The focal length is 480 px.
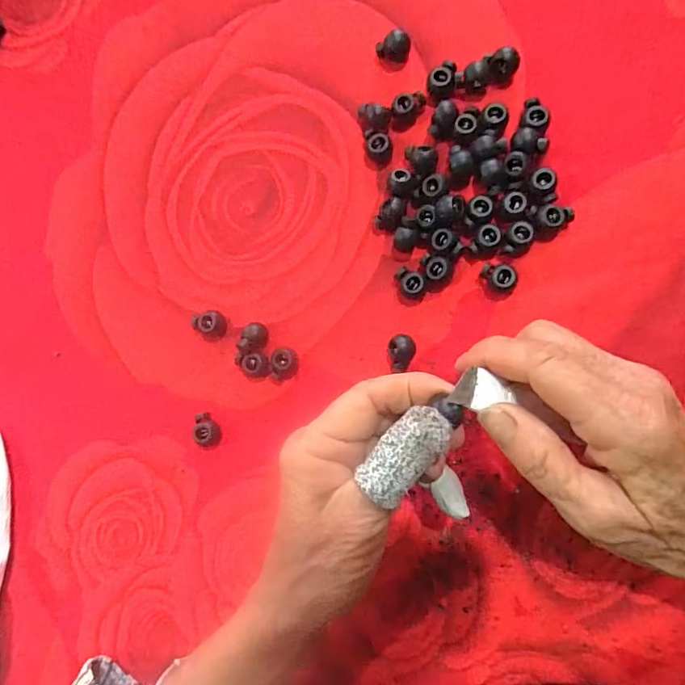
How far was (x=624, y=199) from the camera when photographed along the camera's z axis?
0.838 ft

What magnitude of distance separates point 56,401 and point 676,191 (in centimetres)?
37.7

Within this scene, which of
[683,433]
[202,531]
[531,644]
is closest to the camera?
[683,433]

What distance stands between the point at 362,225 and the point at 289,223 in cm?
4.4

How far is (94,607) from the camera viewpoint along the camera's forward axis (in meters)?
0.284

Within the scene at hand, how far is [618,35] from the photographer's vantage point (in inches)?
10.28

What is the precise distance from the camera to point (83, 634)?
0.925 ft

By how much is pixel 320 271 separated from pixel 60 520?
0.220m

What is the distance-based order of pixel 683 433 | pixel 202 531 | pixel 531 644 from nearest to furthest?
pixel 683 433 → pixel 531 644 → pixel 202 531

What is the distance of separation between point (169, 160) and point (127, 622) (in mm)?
280

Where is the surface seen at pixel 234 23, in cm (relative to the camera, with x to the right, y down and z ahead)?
(-6.8, -20.1, 30.0)

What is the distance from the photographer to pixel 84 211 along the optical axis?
0.305m

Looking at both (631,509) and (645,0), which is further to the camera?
(645,0)

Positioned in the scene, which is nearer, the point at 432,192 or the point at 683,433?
the point at 683,433

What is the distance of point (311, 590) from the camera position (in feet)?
0.645

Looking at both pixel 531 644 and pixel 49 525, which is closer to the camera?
pixel 531 644

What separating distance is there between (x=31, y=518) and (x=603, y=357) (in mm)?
330

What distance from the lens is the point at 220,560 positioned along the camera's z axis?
275mm

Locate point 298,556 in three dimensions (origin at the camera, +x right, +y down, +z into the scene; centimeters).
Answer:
(-1.8, 8.9, 19.9)

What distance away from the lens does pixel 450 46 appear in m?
0.274

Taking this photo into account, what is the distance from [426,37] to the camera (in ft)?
0.910

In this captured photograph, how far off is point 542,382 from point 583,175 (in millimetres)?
141

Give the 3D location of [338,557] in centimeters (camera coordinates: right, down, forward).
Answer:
(-0.2, 8.7, 19.3)
